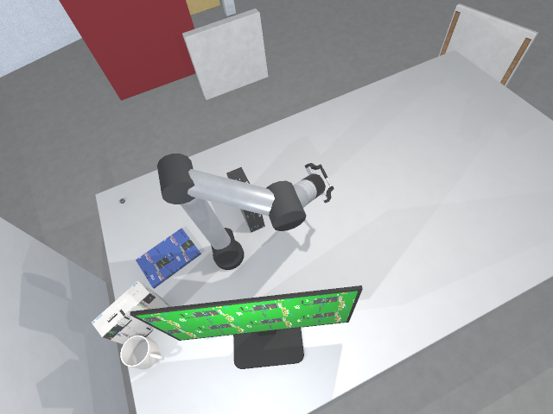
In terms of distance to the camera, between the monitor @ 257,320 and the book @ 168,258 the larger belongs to the book.
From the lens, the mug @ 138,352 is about 42.0 in away.
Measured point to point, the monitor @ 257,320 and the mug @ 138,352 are 19.6 in apart.
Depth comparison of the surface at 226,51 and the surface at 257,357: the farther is the surface at 226,51.
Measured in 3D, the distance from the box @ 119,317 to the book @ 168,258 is 12.6 in.
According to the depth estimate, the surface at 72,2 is 88.4 in from the camera.
